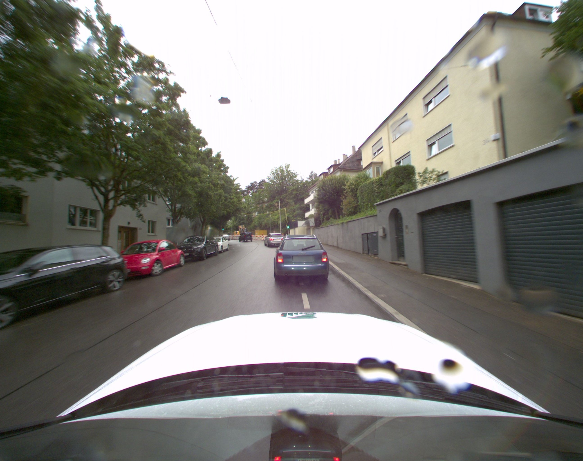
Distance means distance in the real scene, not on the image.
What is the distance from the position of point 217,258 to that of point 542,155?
13.8 m

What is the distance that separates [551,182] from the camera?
11.6 feet

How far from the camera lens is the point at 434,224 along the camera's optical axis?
263 inches

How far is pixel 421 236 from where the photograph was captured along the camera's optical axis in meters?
7.26

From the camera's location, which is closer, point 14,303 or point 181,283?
point 14,303

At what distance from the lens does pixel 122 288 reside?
6.61 metres

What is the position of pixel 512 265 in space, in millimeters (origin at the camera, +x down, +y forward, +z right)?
(699, 4285, 4270)

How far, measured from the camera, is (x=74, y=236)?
40.3 feet

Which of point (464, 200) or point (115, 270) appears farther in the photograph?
point (115, 270)

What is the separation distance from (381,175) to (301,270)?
8.65 m

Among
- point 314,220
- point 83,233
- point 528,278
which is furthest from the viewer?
point 314,220

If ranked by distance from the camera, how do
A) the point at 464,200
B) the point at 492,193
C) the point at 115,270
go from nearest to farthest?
the point at 492,193, the point at 464,200, the point at 115,270

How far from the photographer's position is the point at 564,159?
3335 mm

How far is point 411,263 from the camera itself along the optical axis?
25.2ft

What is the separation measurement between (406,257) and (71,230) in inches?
670

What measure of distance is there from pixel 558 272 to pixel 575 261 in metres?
0.30

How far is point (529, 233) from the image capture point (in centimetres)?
399

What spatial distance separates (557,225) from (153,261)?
1125 centimetres

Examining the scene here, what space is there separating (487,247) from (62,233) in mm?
17956

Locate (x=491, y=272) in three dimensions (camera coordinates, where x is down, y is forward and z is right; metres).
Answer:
(0.90, 4.63, 4.16)

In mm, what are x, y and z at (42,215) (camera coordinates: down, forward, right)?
(-649, 10660, -12370)

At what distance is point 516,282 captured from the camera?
4.22m

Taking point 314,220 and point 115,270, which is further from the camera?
point 314,220
